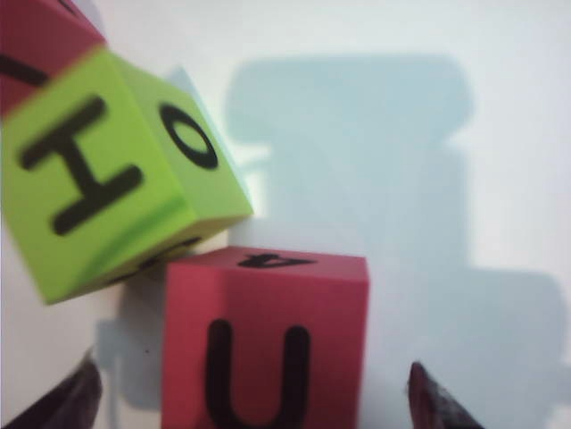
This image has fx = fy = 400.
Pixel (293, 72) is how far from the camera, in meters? Around 0.142 meters.
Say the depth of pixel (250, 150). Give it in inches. Around 5.8 inches.
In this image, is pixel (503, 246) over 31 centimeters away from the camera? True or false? false
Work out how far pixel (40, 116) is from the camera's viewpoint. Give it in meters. About 0.106 meters from the camera.
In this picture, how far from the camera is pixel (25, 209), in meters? Approximately 0.110 meters.
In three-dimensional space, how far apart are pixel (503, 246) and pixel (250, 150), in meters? I get 0.091 meters.
